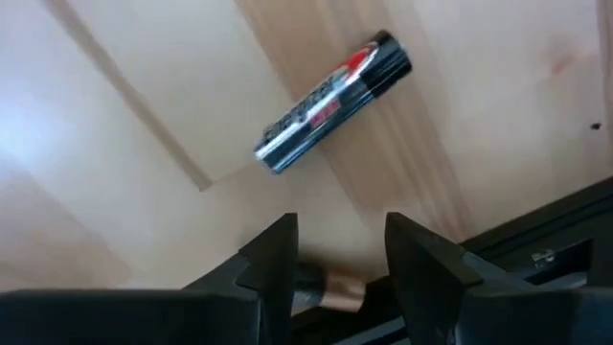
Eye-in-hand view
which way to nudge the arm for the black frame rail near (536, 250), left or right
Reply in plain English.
Relative to the end effector, the black frame rail near (536, 250) falls on the right.
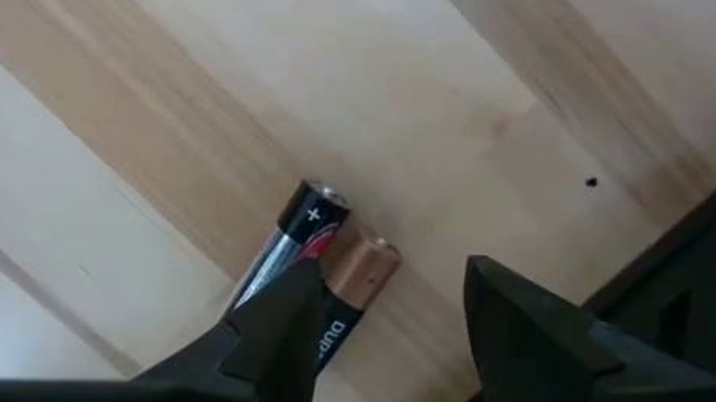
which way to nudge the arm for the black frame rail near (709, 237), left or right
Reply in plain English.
Relative to the end effector, the black frame rail near (709, 237) falls on the right.
